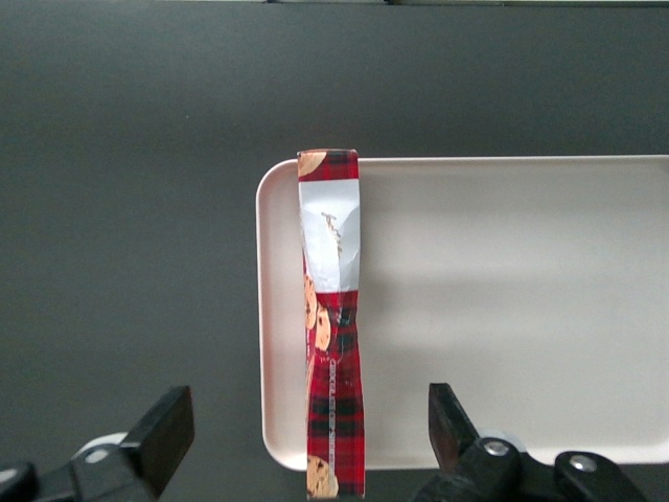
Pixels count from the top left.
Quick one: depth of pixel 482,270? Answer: Somewhere near 35.7 centimeters.
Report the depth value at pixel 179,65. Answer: Looks like 35.4 centimeters.
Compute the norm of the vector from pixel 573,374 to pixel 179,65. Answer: ~44.4 centimeters
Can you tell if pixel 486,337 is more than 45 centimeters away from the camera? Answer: no
